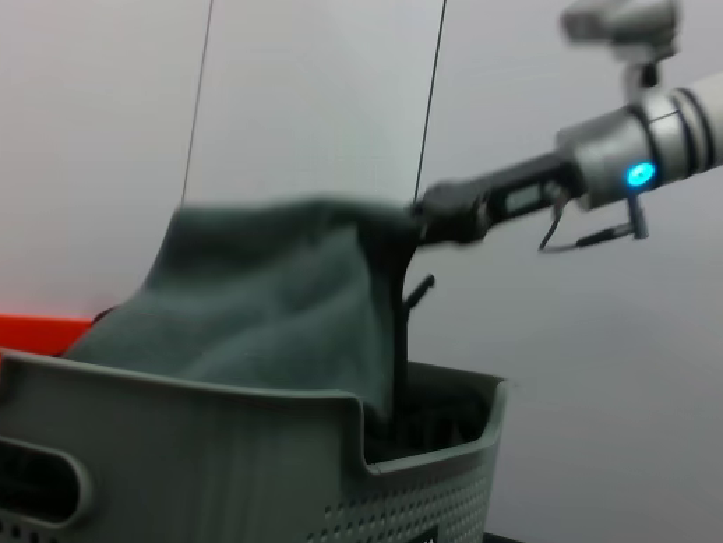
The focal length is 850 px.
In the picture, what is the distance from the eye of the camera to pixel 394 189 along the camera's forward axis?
93.5 centimetres

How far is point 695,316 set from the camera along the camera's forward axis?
0.874 meters

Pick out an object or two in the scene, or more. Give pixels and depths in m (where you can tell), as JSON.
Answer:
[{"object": "grey cloth", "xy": [270, 309]}, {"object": "storage box", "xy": [215, 511], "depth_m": 0.332}]

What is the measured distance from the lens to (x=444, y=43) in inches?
39.06

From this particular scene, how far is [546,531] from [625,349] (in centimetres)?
21.1

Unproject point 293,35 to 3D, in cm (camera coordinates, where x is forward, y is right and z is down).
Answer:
(75.9, -6.0, -20.8)

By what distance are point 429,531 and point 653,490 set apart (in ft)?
1.607

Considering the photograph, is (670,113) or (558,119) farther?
(558,119)

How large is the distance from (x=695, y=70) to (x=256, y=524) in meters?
0.746

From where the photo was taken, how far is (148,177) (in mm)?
623

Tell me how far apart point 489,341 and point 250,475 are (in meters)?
0.634

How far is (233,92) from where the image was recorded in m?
0.697

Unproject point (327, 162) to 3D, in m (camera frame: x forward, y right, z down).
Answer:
(0.823, -0.033, -0.105)

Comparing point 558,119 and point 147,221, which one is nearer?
point 147,221

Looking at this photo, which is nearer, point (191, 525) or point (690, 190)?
point (191, 525)

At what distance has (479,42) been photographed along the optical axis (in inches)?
38.61

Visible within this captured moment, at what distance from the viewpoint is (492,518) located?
921 mm

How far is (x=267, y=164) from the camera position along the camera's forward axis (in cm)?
74.3
